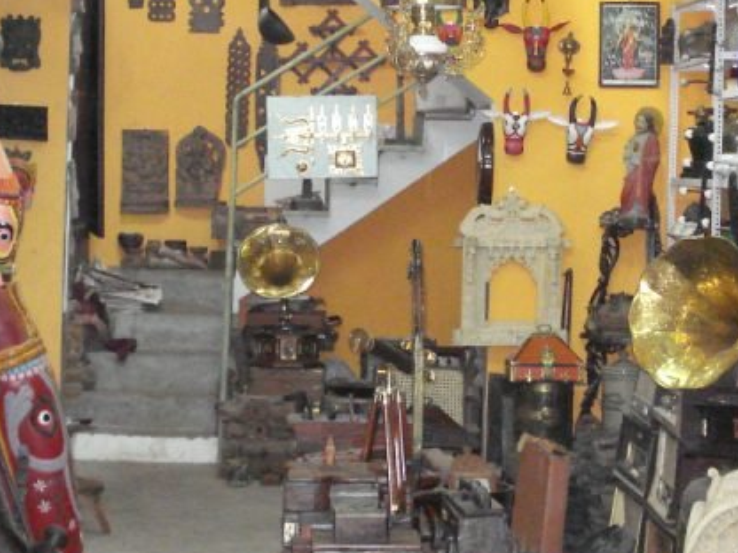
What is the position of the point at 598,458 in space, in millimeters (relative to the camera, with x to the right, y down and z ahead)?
(1117, 882, 8324)

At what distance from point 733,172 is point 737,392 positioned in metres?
2.23

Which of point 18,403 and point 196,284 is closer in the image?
point 18,403

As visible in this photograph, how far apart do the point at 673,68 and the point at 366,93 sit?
8.46 feet

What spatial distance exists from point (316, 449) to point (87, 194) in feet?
15.8

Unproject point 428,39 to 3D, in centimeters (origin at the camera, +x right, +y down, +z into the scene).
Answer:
(21, -84, 603)

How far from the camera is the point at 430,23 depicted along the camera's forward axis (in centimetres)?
583

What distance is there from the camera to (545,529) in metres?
7.86

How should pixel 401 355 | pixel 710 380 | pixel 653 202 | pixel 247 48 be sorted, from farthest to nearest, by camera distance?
pixel 247 48 → pixel 653 202 → pixel 401 355 → pixel 710 380

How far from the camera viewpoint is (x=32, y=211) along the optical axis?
34.7ft

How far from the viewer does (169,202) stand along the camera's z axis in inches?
476

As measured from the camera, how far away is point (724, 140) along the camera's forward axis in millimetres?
8922

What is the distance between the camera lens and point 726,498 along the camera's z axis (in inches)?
240

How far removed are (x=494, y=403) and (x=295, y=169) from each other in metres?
2.04

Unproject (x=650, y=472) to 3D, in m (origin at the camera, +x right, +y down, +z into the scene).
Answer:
(1.18, 0.82, 7.20)

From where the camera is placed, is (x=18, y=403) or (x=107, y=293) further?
(x=107, y=293)

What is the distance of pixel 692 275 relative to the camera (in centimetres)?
582

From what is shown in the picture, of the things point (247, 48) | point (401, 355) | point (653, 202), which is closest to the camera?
point (401, 355)

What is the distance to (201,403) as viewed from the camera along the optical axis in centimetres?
1073

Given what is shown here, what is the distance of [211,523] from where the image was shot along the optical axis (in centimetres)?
883

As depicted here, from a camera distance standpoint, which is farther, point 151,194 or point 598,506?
point 151,194

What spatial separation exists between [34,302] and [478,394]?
279 cm

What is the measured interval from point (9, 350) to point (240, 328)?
430cm
